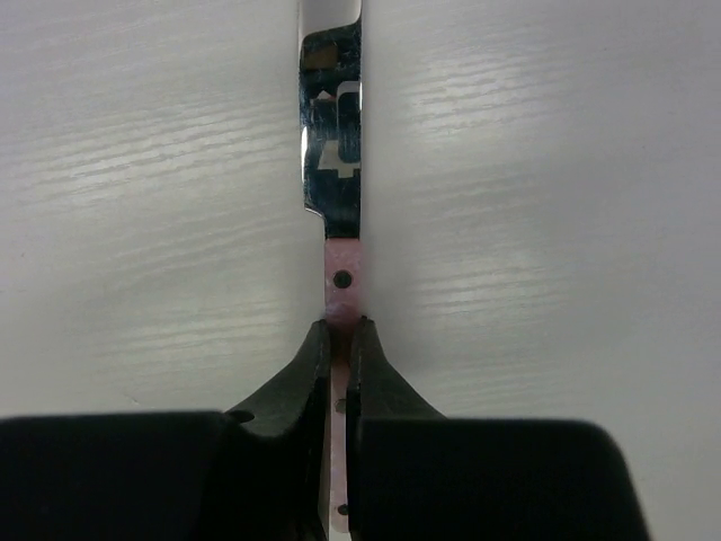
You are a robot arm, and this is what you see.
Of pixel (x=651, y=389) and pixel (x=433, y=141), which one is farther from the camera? Farther: pixel (x=651, y=389)
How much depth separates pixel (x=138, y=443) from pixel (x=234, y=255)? By about 0.107 m.
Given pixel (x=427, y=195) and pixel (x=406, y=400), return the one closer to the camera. Looks like pixel (x=406, y=400).
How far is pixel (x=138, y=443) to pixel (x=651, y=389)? Somewhere around 0.179 m.
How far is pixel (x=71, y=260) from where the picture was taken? 0.139 m, roughly.
